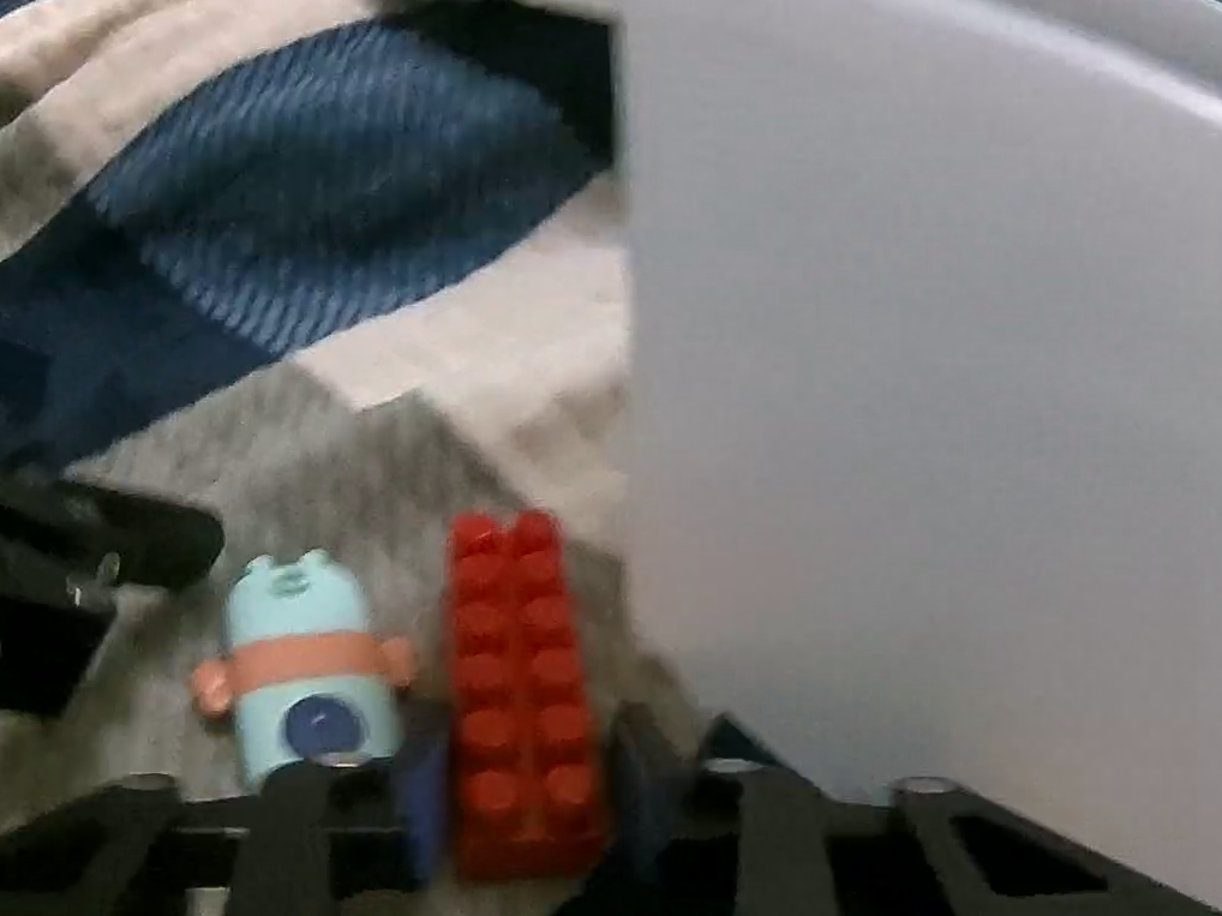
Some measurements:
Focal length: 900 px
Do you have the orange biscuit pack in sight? No.
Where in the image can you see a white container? x=1025, y=383
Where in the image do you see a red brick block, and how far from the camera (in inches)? x=527, y=695, 5 in
